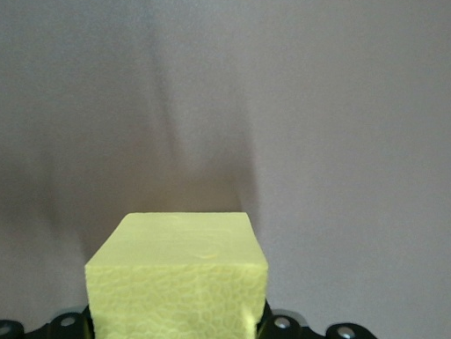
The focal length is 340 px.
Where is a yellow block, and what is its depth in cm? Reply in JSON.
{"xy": [178, 279], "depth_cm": 10.9}
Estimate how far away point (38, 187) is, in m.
0.158
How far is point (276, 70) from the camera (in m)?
0.162
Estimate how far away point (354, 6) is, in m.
0.162
